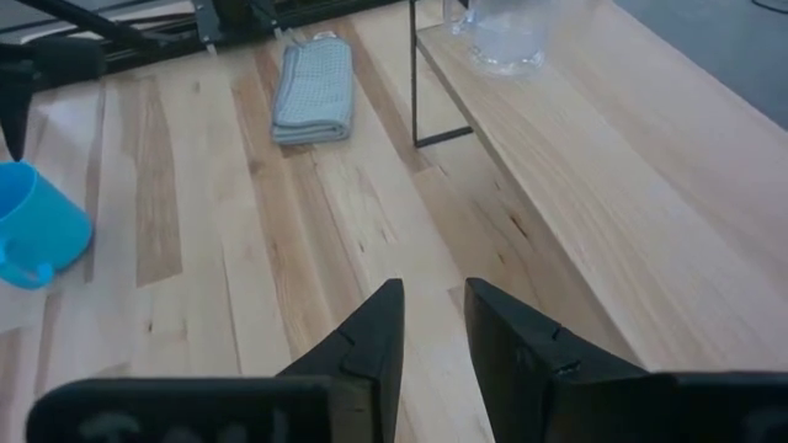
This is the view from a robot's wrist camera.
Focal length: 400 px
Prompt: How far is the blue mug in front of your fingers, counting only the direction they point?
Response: approximately 10.3 inches

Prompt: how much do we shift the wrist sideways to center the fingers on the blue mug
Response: left 13.7 inches

